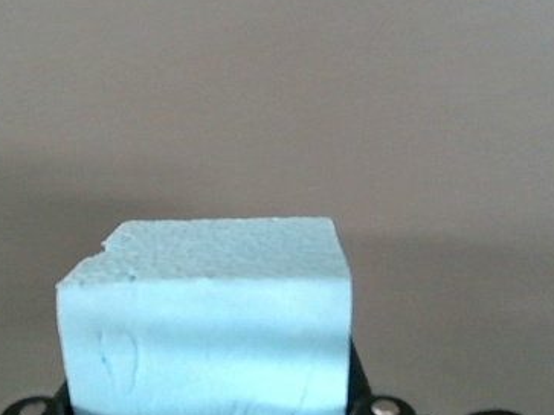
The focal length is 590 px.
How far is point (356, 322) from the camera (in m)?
0.308
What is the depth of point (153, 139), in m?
0.300
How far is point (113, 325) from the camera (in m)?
0.111
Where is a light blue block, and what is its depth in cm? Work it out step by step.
Location: (205, 328)
Endpoints: (66, 369), (347, 369)
Size in pixels = 347 − 66 = 281 px
True size ≈ 5.4 cm
Depth = focal length × true size ÷ size in pixels = 590 × 5.4 ÷ 281 = 11.3 cm
